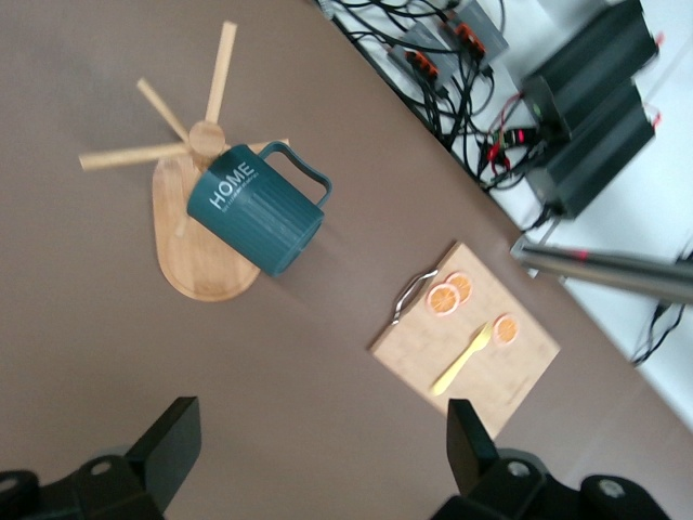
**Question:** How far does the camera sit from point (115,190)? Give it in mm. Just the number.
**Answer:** 530

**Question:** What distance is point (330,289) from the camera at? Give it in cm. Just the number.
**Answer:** 65

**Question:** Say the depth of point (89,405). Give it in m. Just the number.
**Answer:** 0.56

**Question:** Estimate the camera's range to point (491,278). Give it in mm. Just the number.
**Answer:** 735

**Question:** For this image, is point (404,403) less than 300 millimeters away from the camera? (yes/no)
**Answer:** No

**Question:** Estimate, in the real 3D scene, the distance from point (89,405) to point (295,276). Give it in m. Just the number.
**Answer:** 0.33

